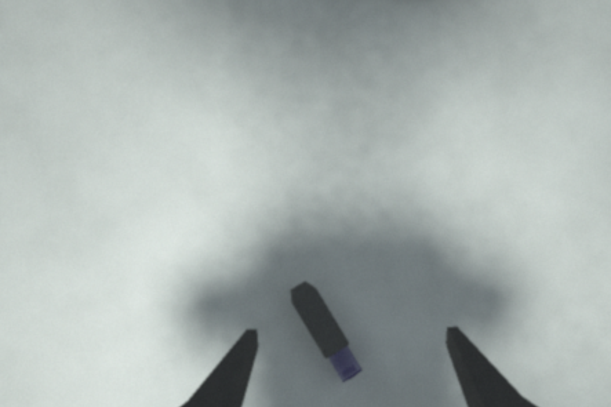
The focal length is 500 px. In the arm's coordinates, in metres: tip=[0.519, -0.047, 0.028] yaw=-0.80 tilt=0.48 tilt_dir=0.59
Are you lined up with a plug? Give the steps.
Plug: at (324, 330)
Where the gripper would land: (332, 329)
Offset right in the picture ≈ -0.004 m
Offset up in the picture ≈ -0.001 m
Picture right, in the arm's axes = (cos(yaw), sin(yaw)) = (cos(-0.80), sin(-0.80)) = (0.697, -0.717)
Picture up, in the arm's axes = (-sin(yaw), cos(yaw)) = (0.717, 0.697)
Move = offset right * picture right + offset up * picture up = -0.004 * (0.697, -0.717) + (-0.001) * (0.717, 0.697) = (-0.004, 0.002) m
New position = tip + move = (0.519, -0.047) + (-0.004, 0.002) = (0.515, -0.045) m
Length of the move = sqrt((-0.004)^2 + 0.002^2) = 0.004 m
Lined up (within 0.02 m)? 0.004 < 0.02, so yes
